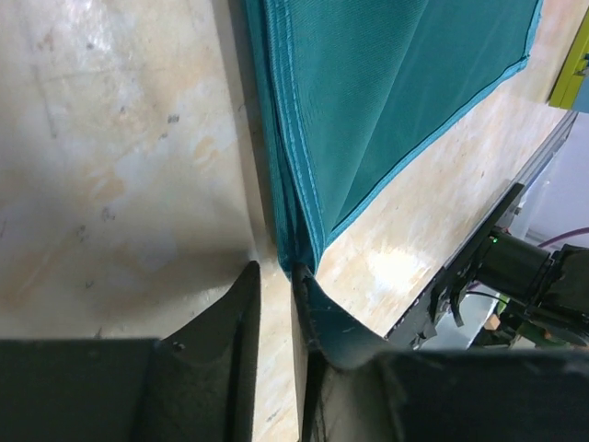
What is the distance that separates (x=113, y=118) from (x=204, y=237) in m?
0.05

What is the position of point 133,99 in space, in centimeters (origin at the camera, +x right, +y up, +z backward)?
(-3.6, 2.7, -8.7)

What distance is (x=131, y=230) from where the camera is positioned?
4.01 inches

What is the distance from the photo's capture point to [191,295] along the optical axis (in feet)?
0.43

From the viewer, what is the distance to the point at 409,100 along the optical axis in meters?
0.18

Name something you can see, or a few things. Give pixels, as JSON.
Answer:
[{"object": "napkin", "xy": [395, 82]}]

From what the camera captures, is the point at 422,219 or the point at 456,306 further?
the point at 456,306

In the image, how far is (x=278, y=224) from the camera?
0.14 metres

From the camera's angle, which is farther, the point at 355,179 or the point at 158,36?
the point at 355,179

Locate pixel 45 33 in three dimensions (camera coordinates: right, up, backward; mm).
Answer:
(-45, 34, -69)

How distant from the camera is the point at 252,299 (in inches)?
4.28

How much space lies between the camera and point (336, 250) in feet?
0.65

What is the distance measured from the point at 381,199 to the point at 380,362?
184 mm

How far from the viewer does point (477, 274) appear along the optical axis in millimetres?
443

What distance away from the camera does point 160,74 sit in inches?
3.51

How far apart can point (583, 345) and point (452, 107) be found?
0.985 feet

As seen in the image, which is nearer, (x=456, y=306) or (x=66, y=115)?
(x=66, y=115)

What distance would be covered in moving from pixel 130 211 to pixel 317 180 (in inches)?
2.79
